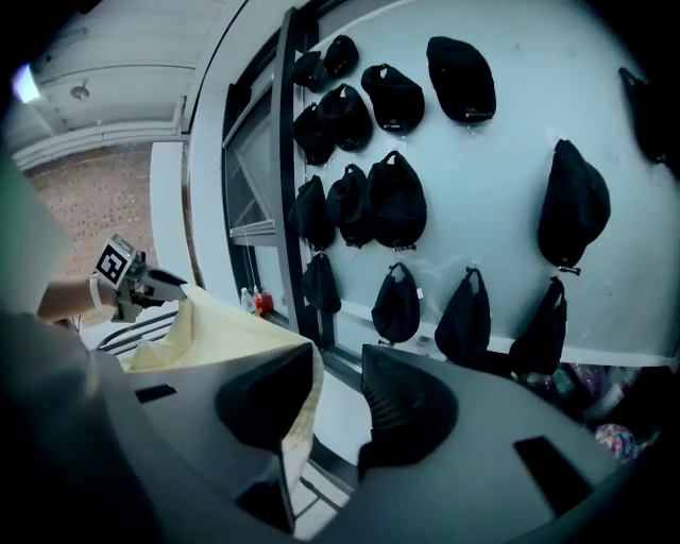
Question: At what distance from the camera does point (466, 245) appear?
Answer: 0.324 meters

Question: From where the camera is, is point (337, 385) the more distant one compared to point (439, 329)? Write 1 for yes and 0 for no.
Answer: 1

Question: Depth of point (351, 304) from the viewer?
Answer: 0.610 meters

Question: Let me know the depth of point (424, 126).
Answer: 0.307 meters

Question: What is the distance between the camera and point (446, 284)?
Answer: 0.374 meters

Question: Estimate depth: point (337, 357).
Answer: 0.792 meters

